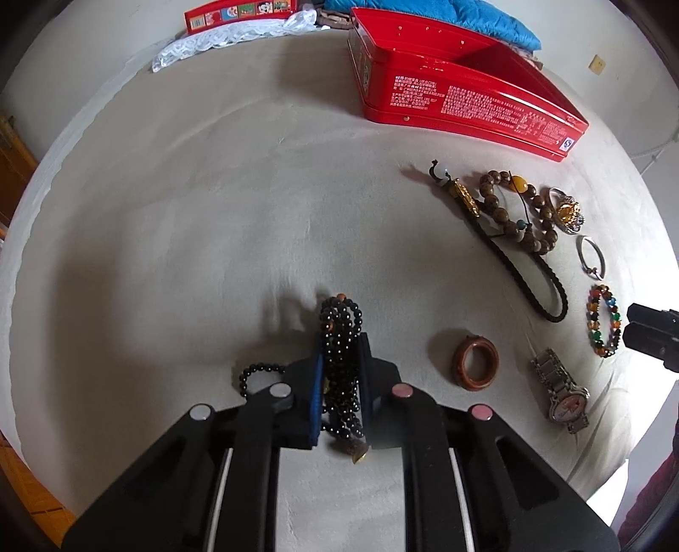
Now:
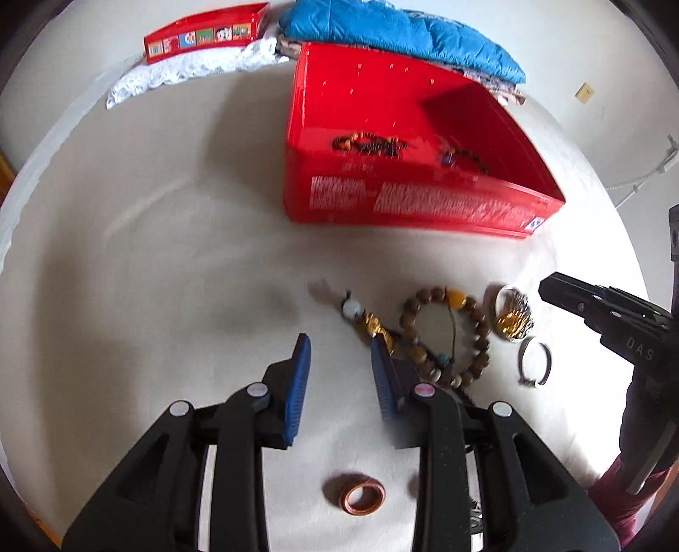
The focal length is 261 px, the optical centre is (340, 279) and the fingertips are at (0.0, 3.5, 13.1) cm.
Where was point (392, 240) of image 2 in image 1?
[458, 140]
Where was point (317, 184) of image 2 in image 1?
[399, 81]
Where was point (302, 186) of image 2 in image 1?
[387, 82]
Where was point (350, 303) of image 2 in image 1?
[439, 166]
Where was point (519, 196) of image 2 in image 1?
[552, 111]
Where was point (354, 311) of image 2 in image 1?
[445, 171]
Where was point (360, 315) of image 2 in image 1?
[449, 176]
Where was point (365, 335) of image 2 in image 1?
[453, 202]
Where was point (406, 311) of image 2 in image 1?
[483, 183]
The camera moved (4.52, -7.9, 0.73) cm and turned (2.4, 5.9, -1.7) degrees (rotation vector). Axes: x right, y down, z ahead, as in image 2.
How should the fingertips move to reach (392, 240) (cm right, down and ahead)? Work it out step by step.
Match in image 1: (458, 140)
Lens distortion: too large to triangulate
Estimated depth ~ 19.1 cm
Right of the camera = (x - centre x) * depth / focal length = (392 - 340) * 19.1 / 261 = 3.8 cm
Down from the camera = (y - centre y) * depth / focal length = (240 - 279) * 19.1 / 261 = -2.9 cm
Offset = (right, down, depth) - fingertips = (3.8, -2.9, 19.1) - (0.0, 3.5, 13.1) = (3.8, -6.4, 6.0) cm
If I closed now, would that point be between the fingertips? no
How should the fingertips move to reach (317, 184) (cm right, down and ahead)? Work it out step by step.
Match in image 1: (399, 81)
Lens distortion: too large to triangulate
Estimated depth ~ 14.9 cm
Right of the camera ~ -1.4 cm
Down from the camera ~ -5.7 cm
Offset = (right, down, depth) - fingertips = (-1.4, -5.7, 14.9) - (0.0, 3.5, 13.1) = (-1.4, -9.2, 1.8) cm
If I closed now, would that point be between the fingertips? no
